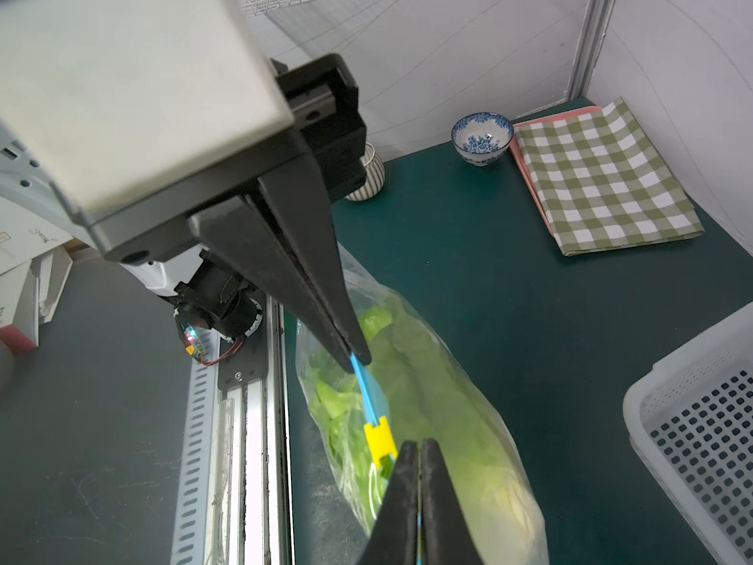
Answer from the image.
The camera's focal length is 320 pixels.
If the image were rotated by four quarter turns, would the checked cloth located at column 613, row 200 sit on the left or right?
right
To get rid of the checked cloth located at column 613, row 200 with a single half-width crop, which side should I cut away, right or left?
right
